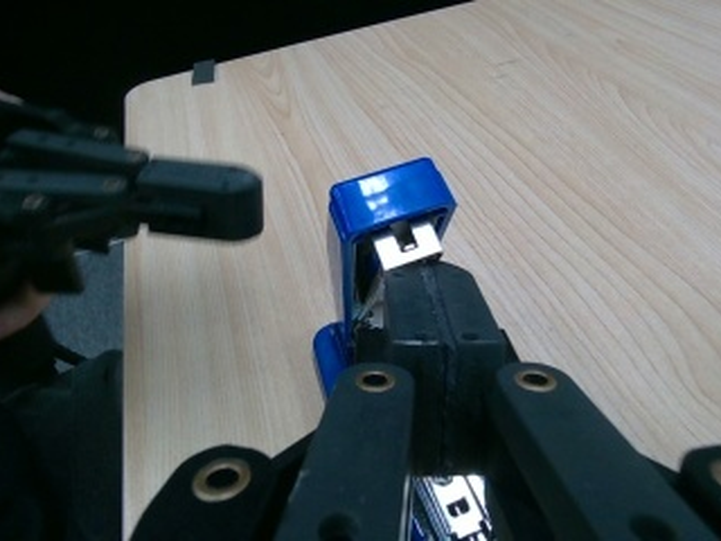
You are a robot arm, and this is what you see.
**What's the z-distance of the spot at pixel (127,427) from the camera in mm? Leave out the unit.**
214

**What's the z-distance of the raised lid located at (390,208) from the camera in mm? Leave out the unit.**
102

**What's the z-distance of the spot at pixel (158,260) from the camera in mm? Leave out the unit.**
287

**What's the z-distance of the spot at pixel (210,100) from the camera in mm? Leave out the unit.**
426

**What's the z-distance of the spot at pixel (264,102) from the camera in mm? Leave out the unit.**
409

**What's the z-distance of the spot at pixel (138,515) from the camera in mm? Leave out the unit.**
189

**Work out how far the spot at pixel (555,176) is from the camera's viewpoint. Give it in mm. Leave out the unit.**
293

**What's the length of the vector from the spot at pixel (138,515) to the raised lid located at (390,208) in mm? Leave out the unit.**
164

